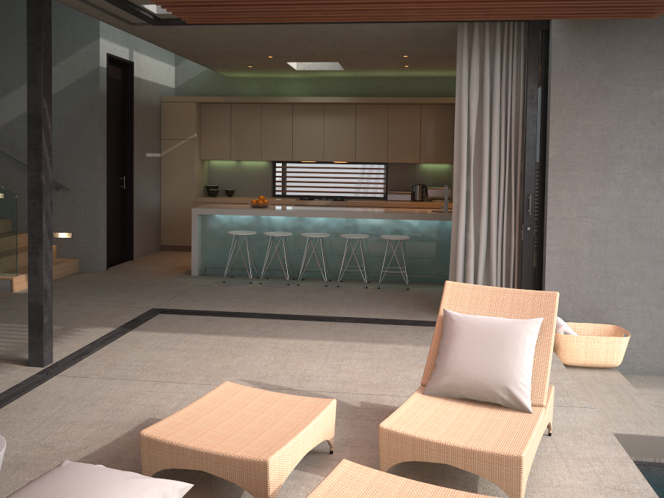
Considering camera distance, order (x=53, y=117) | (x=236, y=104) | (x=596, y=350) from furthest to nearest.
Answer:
(x=236, y=104)
(x=53, y=117)
(x=596, y=350)

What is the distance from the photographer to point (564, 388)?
4608mm

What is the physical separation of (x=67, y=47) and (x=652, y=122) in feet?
23.5

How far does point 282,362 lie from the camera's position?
5109mm

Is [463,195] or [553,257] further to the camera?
[463,195]

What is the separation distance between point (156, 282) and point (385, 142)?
431 cm

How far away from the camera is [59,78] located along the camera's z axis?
27.6 feet

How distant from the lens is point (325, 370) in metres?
4.94

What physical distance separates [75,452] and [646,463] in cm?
345

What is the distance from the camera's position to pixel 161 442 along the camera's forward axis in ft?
10.1

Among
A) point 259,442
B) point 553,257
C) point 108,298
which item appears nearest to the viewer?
point 259,442

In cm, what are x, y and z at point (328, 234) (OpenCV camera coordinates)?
(-5, -19, 806)

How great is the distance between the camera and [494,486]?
3263 millimetres

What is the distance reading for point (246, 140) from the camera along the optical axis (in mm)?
10503

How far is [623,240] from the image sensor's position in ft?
18.7

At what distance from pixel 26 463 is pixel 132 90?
6971 millimetres

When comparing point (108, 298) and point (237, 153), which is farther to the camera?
point (237, 153)

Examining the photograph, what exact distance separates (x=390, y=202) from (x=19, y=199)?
541cm

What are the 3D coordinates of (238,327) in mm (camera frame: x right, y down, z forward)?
(-874, 732, 6101)

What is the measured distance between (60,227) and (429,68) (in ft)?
18.7

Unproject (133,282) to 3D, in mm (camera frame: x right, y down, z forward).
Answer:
(-2475, 414, 8023)

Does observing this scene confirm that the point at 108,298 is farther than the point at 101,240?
No

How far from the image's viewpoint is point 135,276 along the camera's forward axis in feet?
27.7
